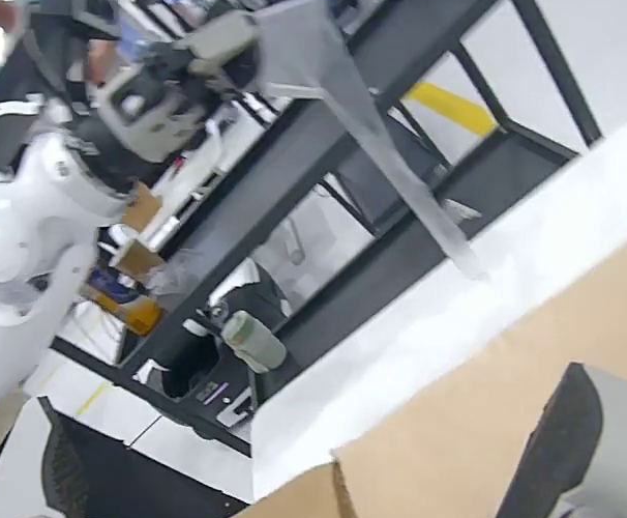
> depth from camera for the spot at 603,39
171.9 cm.
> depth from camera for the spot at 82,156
37.7 cm.
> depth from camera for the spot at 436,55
67.4 cm.
